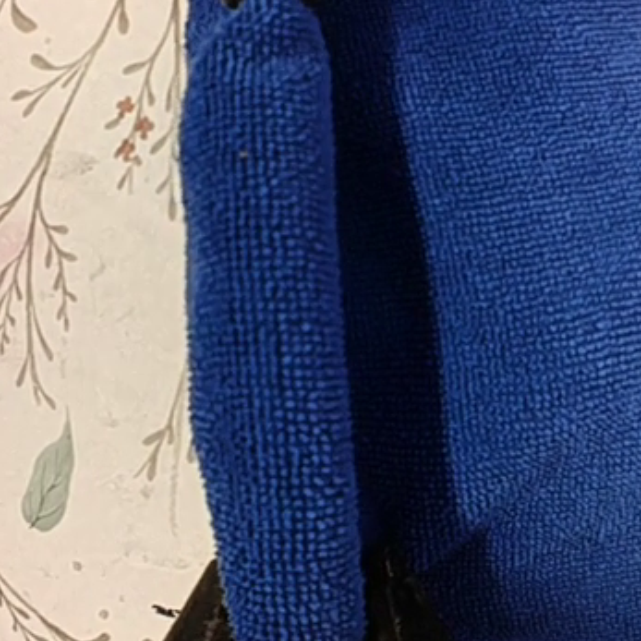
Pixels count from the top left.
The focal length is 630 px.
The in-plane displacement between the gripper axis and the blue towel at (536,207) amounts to 1 inch to the right and 2 inches up.
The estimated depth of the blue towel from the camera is 3 inches.
